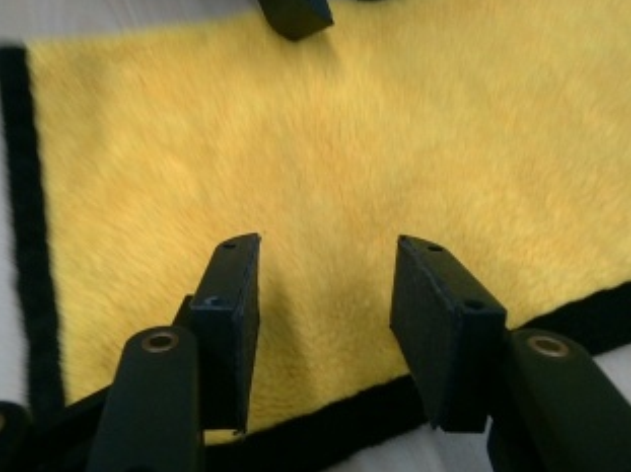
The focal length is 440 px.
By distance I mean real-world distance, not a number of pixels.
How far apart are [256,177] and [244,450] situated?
0.077 metres

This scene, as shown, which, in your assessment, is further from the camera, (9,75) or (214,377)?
(9,75)

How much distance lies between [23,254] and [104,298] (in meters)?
0.030

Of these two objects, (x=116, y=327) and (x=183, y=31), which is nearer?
(x=116, y=327)

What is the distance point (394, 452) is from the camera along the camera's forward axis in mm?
107

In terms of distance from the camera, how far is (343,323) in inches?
4.66

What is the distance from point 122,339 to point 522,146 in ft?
0.450

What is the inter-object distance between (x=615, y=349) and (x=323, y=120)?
0.354 feet

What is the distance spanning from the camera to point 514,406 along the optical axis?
65 mm

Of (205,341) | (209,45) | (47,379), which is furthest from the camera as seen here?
(209,45)

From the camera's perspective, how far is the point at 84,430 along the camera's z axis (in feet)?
0.200

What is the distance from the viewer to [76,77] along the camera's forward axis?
0.151 metres

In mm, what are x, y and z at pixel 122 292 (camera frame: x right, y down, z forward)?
(-53, 16, 117)

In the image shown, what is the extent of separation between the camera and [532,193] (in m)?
0.142

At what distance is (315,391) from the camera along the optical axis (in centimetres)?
11.0

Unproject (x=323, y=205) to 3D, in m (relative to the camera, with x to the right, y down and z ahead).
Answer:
(0.002, -0.009, 0.133)

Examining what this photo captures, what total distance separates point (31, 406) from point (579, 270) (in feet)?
0.499

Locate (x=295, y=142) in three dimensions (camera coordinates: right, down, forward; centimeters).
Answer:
(-0.7, -3.0, 14.3)

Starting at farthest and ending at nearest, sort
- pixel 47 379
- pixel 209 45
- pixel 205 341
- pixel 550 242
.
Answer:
1. pixel 209 45
2. pixel 550 242
3. pixel 47 379
4. pixel 205 341

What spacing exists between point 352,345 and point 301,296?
18 millimetres

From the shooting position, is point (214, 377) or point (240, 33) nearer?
point (214, 377)

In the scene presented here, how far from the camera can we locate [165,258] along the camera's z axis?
0.400 ft

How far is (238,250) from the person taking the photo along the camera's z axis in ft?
0.295
